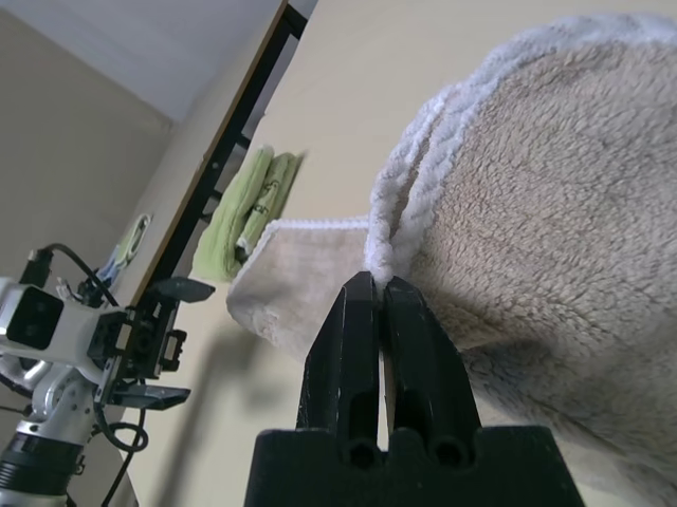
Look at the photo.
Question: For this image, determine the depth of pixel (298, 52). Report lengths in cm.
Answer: 82.5 centimeters

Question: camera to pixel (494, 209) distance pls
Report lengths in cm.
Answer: 12.7 centimeters

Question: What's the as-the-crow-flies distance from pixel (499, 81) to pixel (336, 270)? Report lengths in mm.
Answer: 208 millimeters

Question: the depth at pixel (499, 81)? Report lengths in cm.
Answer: 12.9 centimeters

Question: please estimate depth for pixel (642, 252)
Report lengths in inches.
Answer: 4.4 inches

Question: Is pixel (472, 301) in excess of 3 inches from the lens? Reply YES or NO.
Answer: YES

